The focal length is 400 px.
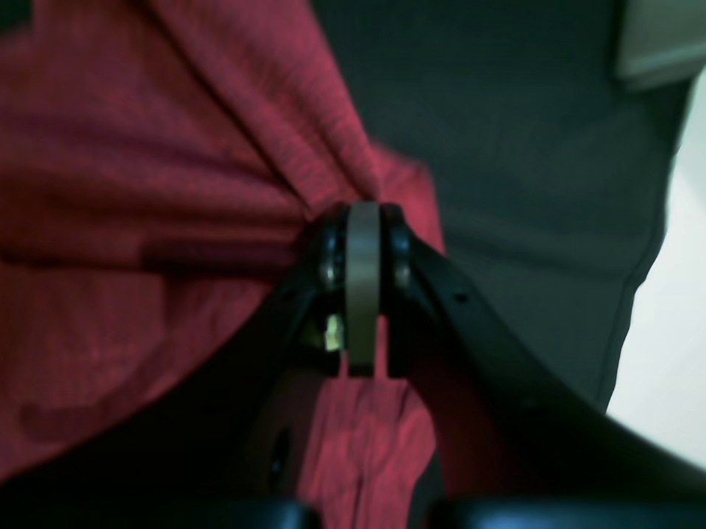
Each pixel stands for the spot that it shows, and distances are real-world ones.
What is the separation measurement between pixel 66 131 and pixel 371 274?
10.9cm

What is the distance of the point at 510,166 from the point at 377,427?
0.15 m

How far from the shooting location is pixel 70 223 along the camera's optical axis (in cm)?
13.3

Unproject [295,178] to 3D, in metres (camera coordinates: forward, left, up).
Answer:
(0.143, 0.020, 0.030)

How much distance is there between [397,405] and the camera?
0.658ft

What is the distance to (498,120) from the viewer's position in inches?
7.92

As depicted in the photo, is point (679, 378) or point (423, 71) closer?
point (423, 71)

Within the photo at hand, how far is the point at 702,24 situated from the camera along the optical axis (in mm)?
179

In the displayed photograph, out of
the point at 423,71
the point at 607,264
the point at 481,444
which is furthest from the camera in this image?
the point at 607,264

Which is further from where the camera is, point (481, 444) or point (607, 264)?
point (607, 264)

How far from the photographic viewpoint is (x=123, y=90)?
13.4 centimetres

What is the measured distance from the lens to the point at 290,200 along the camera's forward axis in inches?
5.70

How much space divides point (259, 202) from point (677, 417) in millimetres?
353

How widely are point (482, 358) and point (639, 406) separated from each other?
0.29 meters

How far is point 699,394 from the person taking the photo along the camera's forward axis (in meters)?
0.30

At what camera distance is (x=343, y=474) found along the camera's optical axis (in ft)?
0.64

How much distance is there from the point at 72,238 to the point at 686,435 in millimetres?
424

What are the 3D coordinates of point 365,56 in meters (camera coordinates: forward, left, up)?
(0.174, -0.005, 0.090)

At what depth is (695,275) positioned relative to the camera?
0.914 ft

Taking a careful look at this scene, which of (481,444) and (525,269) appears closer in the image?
(481,444)

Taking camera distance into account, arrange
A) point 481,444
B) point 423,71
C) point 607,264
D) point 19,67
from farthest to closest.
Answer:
point 607,264 → point 423,71 → point 19,67 → point 481,444

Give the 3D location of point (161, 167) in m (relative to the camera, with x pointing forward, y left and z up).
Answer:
(0.136, 0.063, 0.032)

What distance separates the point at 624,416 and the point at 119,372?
0.31m
